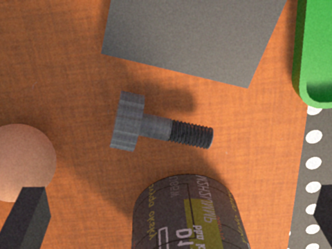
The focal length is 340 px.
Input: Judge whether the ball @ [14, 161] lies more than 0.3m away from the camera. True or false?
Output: false
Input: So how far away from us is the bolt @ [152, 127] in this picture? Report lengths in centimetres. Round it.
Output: 17cm
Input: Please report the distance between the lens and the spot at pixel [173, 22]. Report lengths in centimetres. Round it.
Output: 16cm
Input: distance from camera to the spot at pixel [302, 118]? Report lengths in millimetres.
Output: 192mm
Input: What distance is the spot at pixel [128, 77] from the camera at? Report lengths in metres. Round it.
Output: 0.17m
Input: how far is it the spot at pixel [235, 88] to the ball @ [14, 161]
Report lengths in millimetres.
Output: 115mm
